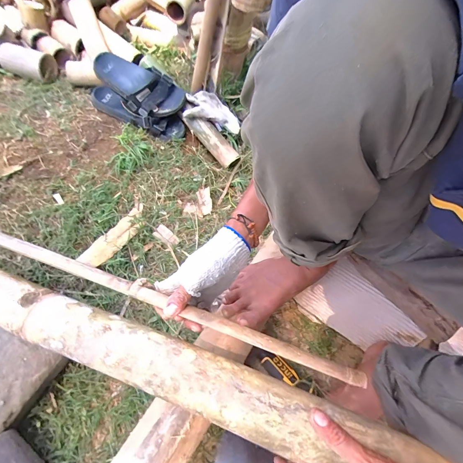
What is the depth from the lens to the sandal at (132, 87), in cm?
75.6
